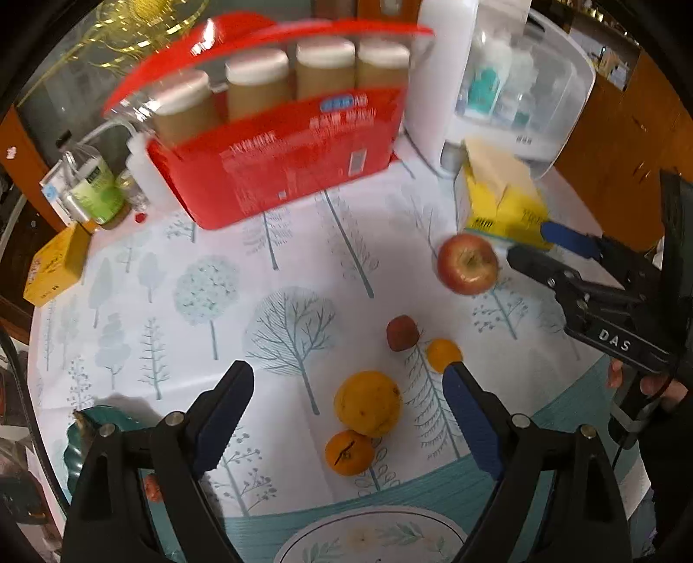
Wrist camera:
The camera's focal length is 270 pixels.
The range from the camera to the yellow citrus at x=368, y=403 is 18.2 cm.
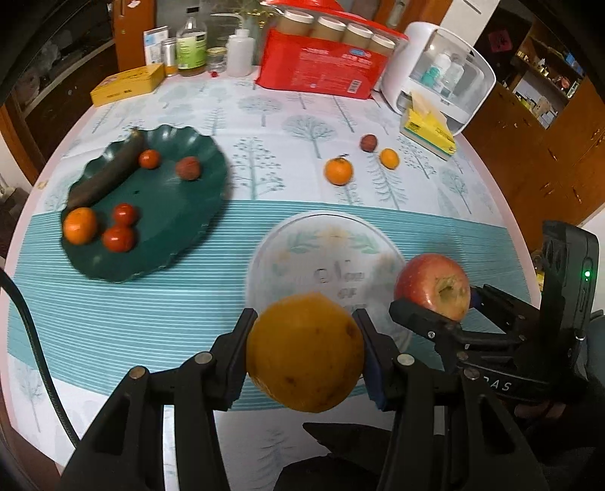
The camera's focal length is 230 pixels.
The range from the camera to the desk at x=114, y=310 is 17.9 cm.
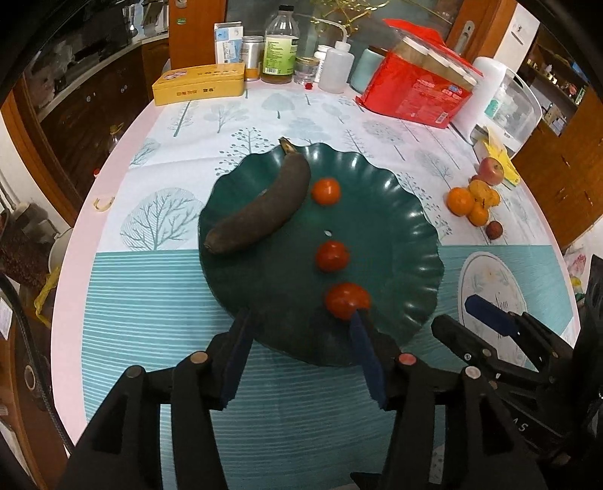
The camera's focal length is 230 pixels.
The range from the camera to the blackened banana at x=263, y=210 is 19.3 cm.
